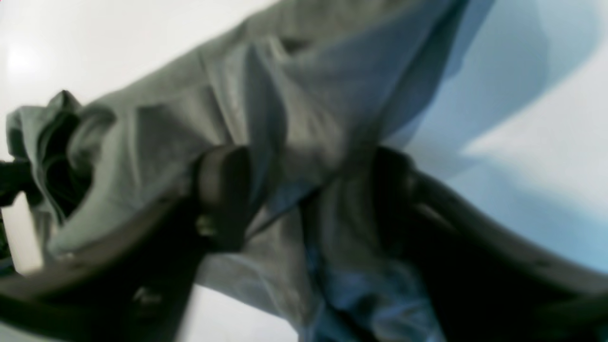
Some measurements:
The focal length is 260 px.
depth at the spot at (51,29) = 11 in
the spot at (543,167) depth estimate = 4 in
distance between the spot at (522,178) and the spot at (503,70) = 2 in
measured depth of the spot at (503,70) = 4 in
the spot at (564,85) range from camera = 4 in
